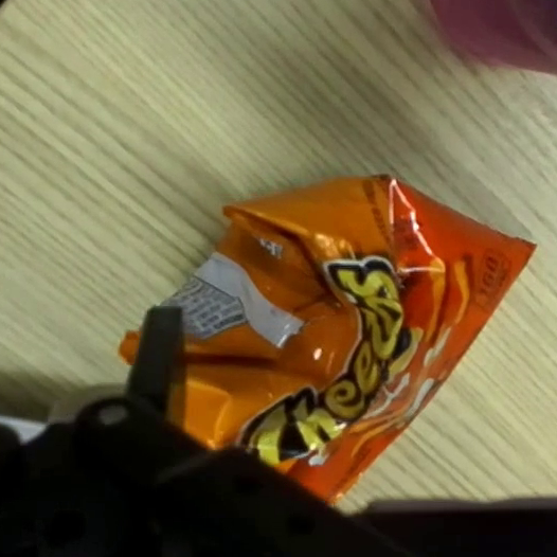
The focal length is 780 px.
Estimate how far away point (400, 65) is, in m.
0.239
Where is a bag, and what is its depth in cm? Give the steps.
Pixel: (324, 318)
Edge pixels: (218, 241), (437, 391)
Span in the image = sqrt((437 - 218)^2 + (391 - 241)^2) = 265 px
Real span ≈ 7.6 cm
Distance = focal length * real span / span in the image = 780 * 7.6 / 265 = 22.4 cm
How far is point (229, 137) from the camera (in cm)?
23.9
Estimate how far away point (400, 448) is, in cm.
26.0
